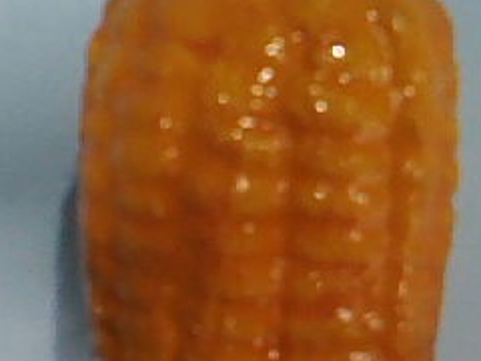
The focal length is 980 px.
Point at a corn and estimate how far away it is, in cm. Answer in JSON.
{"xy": [267, 163], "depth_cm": 9.8}
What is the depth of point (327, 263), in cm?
10.0
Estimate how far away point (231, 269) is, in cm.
9.9
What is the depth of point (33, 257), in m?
0.159
